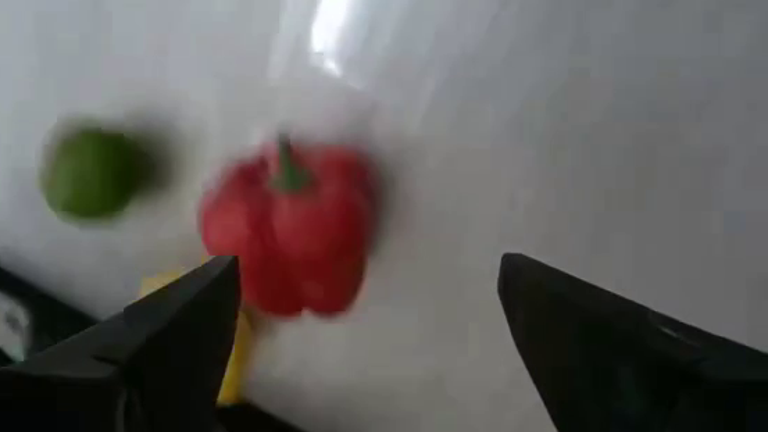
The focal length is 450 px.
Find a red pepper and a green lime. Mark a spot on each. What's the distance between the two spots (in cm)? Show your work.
Red pepper: pixel (288, 209), depth ≈ 16.3 cm
Green lime: pixel (96, 161), depth ≈ 19.8 cm
Gap across the image ≈ 9.0 cm
Depth gap = 19.8 - 16.3 = 3.5 cm
Straight-line distance = √(gap across the image² + depth gap²) = √(9.0² + 3.5²) = 9.7 cm
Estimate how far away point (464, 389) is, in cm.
24.2
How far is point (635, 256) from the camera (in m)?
0.204
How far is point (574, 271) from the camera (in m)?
0.210
